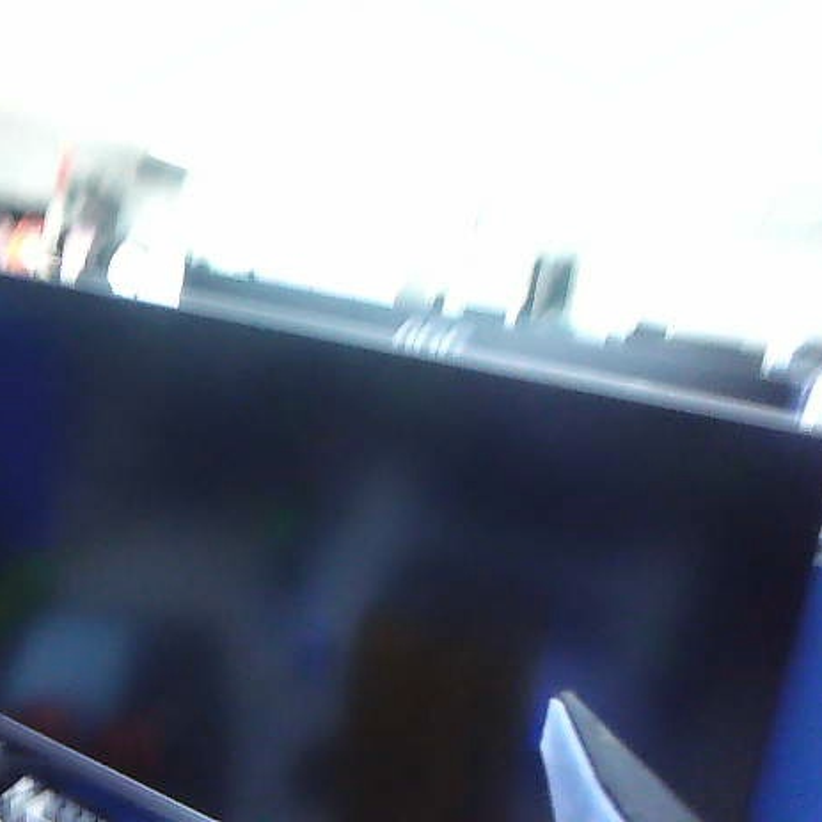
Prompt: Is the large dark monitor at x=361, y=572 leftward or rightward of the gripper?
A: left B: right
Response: B

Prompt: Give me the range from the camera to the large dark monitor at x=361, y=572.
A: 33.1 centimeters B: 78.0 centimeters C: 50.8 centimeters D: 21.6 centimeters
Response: C

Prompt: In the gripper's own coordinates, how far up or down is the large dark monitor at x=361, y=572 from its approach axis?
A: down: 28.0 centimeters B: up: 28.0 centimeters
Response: A

